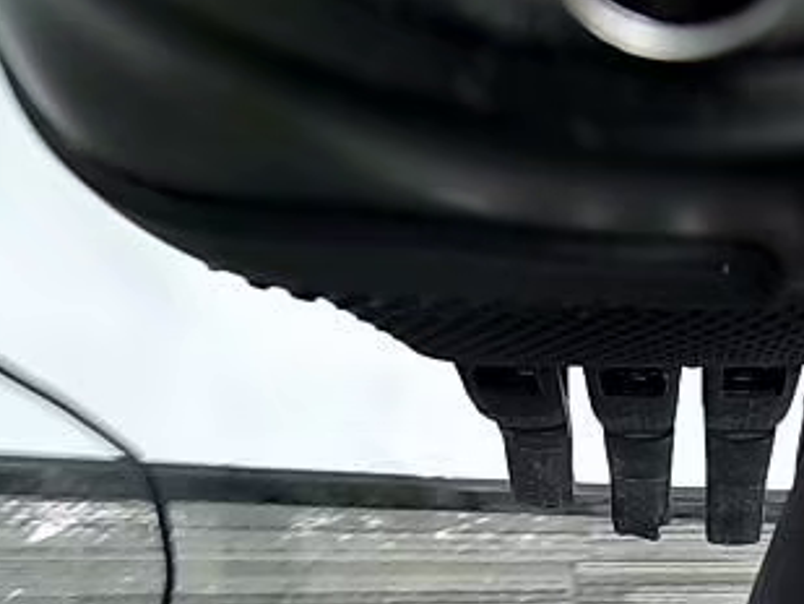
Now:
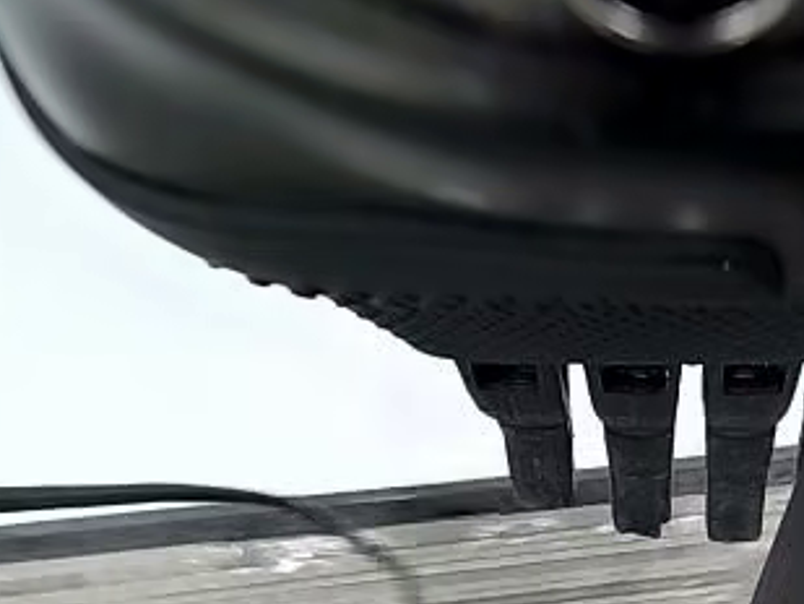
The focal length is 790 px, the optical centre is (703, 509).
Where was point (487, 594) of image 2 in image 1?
[350, 585]
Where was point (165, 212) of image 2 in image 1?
on the gripper
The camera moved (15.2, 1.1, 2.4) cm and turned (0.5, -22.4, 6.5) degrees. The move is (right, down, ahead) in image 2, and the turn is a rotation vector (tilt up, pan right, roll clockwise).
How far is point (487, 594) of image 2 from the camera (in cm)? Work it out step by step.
Same point in image 1: (350, 585)
Lens distortion: small
Without the rotation = (350, 585) rotated by (-0.5, 22.4, -6.5) degrees = (689, 605)
Parallax in x = 689 - 487 = 202 px
Pixels from centre = 689 - 703 = -14 px
Depth = (focal length * move right - pixels from centre * move ahead) / parallax = (790 * 15.2 - (-14) * 2.4) / 202 = (12008 - (-33.6)) / 202 = 12041.6 / 202 = 59.6 cm
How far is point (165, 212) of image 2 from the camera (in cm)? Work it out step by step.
Same point in image 1: it moves with the camera, so can't triangulate
Estimated depth ≈ 6.1 cm
